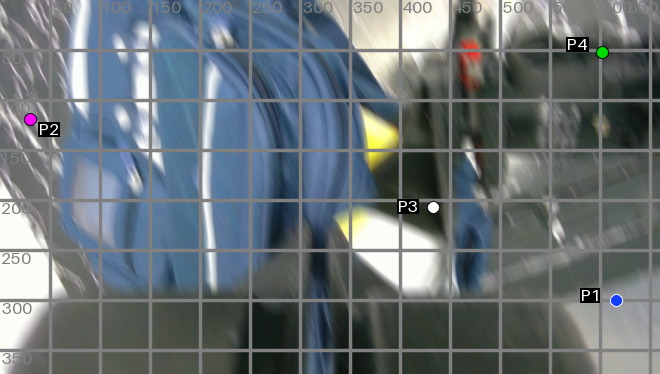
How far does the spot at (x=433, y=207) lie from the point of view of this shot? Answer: about 19.5 cm
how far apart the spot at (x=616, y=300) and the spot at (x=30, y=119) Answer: about 76.7 cm
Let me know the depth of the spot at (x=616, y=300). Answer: about 38.6 cm
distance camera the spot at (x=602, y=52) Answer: about 15.5 cm
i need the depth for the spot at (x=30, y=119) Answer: about 44.4 cm
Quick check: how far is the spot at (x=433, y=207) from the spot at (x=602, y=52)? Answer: about 10.8 cm
